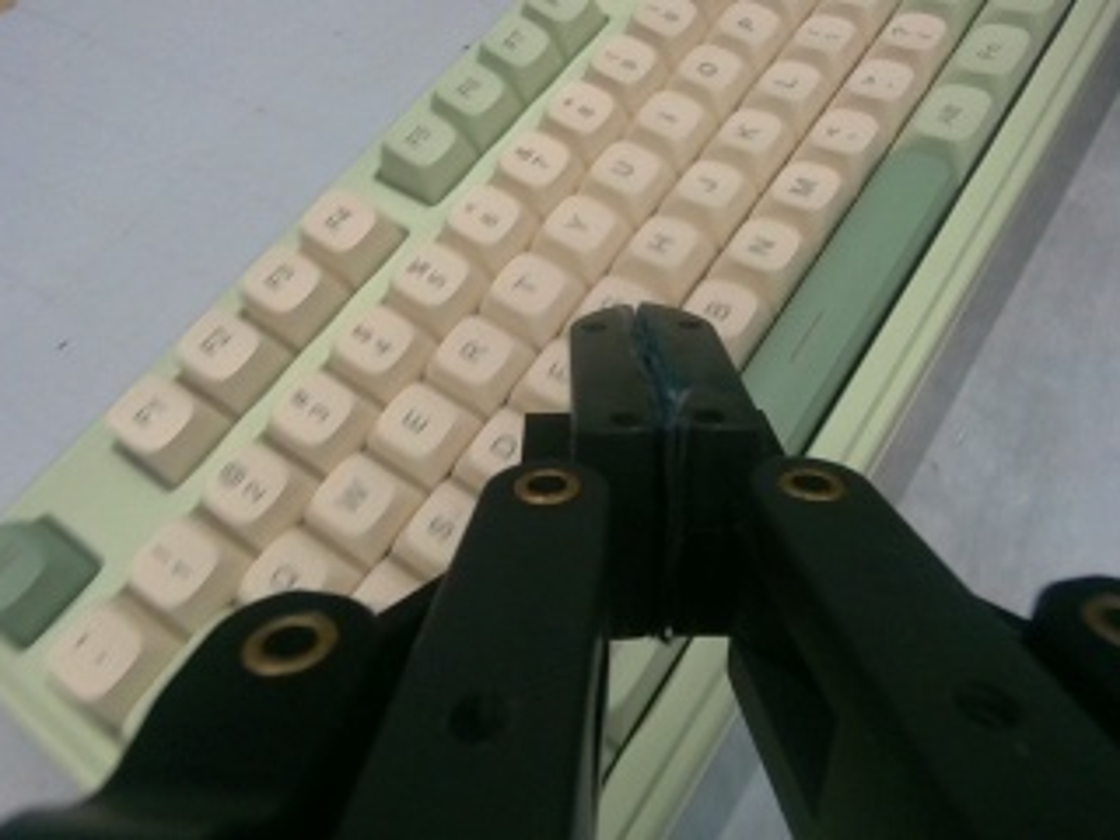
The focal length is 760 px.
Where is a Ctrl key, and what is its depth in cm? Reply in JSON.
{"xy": [26, 568], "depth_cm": 13.9}
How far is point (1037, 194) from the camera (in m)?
0.193
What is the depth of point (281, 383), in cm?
16.1
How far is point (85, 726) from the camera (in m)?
0.134
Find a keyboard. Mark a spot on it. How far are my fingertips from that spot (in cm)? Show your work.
Where the fingertips would meet: pixel (629, 388), depth ~ 10.8 cm
Keyboard: pixel (740, 162), depth ~ 17.4 cm
Ahead = object depth - fingertip depth = 17.4 - 10.8 = 6.6 cm
Right of the fingertips ~ 2.8 cm
Down from the fingertips ~ -5.5 cm
Straight-line distance = sqrt(ahead**2 + right**2 + down**2) = sqrt(6.6**2 + 2.8**2 + (-5.5)**2) = 9.0 cm
